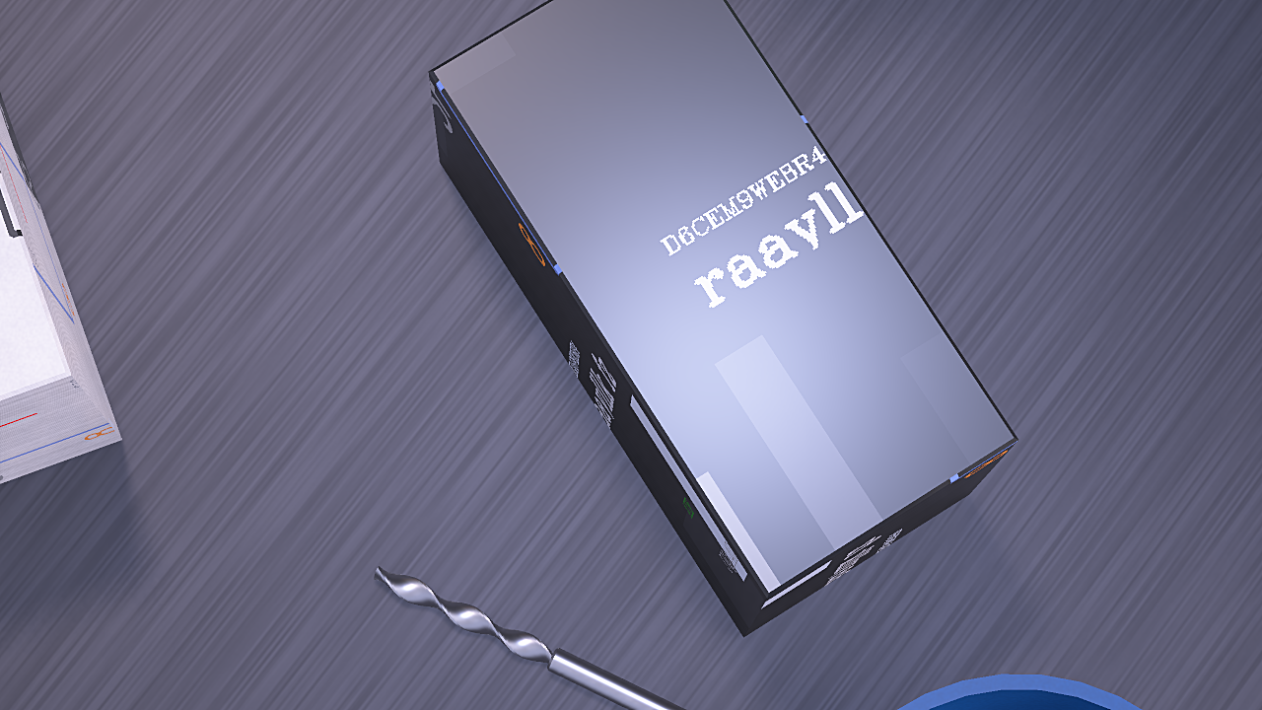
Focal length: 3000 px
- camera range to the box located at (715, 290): 0.600 m
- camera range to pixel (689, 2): 0.612 m
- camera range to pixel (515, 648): 0.652 m
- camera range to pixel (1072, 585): 0.663 m
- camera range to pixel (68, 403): 0.612 m
